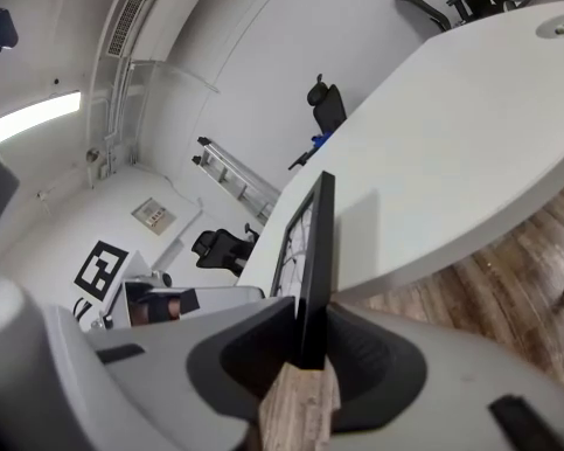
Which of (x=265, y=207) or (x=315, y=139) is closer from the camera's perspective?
(x=315, y=139)

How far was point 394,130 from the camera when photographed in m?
0.201

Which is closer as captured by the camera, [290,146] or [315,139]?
[315,139]

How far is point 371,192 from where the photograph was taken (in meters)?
0.180

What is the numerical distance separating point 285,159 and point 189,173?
1620 millimetres

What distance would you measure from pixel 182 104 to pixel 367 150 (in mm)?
2821

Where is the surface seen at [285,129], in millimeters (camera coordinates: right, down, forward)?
(19, -1187, 1991)

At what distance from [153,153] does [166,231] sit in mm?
1388

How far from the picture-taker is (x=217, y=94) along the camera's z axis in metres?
1.871

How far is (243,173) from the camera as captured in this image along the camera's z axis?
2.324m

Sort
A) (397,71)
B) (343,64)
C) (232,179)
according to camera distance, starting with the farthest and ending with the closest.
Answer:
(232,179), (343,64), (397,71)

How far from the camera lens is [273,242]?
0.419 metres

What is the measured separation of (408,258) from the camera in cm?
9.7

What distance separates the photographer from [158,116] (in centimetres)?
217.7

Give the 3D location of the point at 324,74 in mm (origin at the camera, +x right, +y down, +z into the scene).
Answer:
(412, -1658, 1493)

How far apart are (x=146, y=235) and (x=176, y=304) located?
2.792 meters

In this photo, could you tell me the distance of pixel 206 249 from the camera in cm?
179.0

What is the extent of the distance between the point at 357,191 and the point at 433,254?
14.1 cm

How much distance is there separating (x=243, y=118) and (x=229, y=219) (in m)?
1.705

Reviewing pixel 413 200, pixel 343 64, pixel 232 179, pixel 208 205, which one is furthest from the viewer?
pixel 208 205

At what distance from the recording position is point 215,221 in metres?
3.109

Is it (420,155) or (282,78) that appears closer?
(420,155)

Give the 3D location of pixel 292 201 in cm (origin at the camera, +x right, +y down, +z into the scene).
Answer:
(2.9, -6.9, 50.2)
